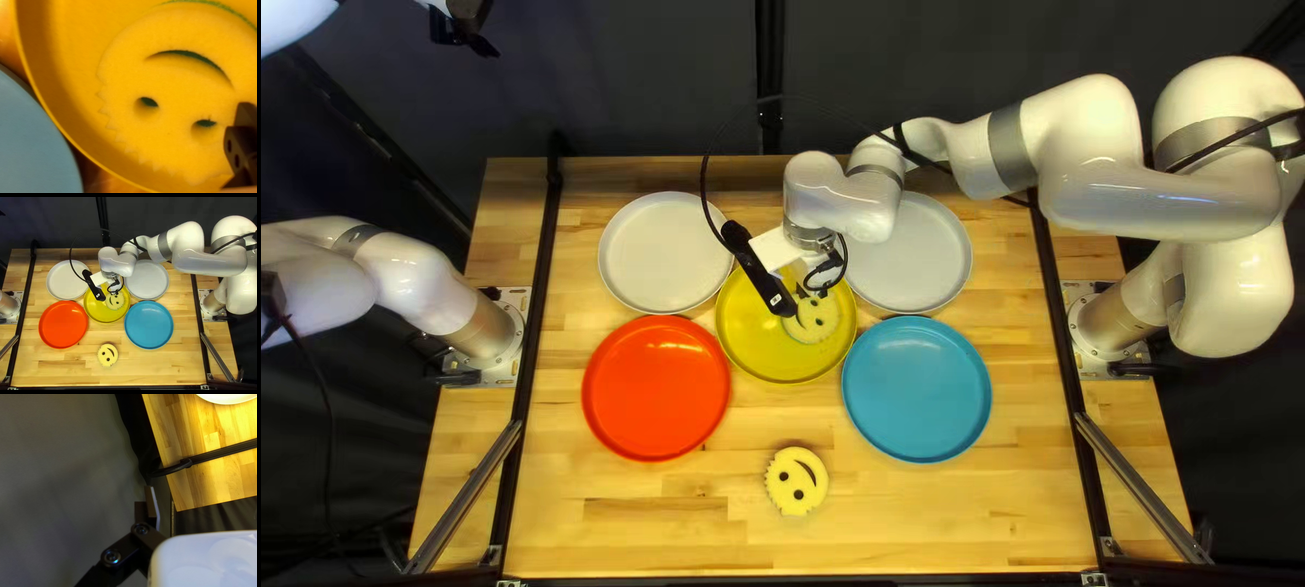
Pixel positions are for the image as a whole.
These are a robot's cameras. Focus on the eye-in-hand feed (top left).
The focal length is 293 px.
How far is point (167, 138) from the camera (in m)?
0.175
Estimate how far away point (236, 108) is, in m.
0.153
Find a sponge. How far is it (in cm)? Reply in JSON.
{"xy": [182, 81], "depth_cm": 15.3}
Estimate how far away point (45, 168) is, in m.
0.249
